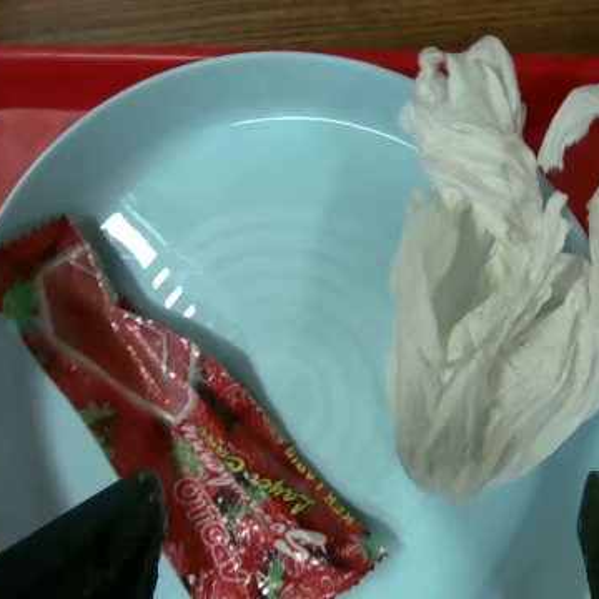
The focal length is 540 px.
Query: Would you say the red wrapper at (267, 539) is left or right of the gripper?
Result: left
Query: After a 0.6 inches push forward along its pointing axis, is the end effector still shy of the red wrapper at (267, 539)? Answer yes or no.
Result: yes
